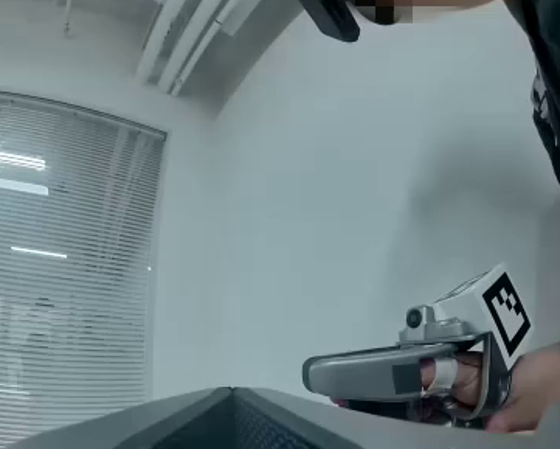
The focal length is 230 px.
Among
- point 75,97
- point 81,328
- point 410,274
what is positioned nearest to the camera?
point 410,274

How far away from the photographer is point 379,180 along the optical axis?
61.1 centimetres

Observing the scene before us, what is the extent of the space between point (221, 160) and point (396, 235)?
3.617 ft

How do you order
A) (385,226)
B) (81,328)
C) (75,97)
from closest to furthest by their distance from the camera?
(385,226) < (81,328) < (75,97)

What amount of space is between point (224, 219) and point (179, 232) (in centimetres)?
24.0

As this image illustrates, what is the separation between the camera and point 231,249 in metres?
1.02

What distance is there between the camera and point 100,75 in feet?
3.81

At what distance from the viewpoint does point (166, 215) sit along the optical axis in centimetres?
110.4

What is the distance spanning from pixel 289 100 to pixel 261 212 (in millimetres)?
524

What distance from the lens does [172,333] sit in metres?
0.87

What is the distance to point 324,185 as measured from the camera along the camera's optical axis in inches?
29.17

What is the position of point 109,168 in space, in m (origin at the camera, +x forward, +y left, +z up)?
(1.011, 0.846, 0.322)

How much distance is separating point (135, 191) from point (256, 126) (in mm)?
692

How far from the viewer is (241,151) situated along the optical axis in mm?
1204

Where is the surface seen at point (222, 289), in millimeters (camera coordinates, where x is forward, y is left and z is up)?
(984, 252, -287)

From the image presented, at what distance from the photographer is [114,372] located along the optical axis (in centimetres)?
65.9

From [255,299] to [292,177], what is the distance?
0.46m

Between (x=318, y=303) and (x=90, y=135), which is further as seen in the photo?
(x=90, y=135)

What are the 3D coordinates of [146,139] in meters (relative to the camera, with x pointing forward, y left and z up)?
(1.236, 0.757, 0.533)

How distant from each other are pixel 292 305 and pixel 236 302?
0.987 feet

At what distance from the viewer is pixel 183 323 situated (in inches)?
36.36

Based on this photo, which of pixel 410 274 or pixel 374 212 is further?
pixel 374 212
